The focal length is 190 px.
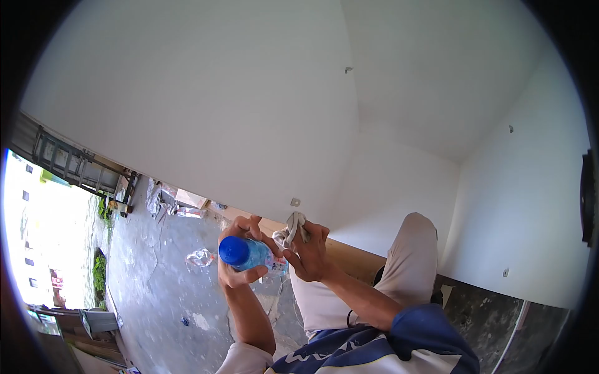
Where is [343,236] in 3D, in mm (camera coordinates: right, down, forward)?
(153, 140, 679)

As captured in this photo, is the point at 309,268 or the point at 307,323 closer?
the point at 309,268

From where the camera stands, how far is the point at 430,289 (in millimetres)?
370

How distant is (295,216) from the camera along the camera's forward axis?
0.362m

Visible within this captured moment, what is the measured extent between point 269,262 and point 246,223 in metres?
0.092

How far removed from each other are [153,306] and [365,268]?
1585mm

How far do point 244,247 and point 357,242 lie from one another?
51.0 centimetres

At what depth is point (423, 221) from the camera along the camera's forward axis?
0.415 metres

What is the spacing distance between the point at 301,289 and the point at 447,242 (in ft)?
1.809

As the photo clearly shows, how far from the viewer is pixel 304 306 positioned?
0.563m

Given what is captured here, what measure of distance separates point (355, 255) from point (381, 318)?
368mm

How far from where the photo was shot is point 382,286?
444 millimetres

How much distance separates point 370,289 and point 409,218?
207 millimetres

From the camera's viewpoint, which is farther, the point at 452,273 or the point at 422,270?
the point at 452,273

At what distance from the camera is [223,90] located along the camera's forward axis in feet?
3.805

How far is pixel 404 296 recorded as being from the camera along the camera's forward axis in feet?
1.219

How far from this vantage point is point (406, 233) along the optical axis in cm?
42.6

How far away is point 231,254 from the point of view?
0.240 metres

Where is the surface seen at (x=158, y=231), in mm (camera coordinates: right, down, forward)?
(-1056, 247, 1135)

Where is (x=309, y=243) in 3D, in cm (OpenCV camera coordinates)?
(1.8, 9.2, 38.0)
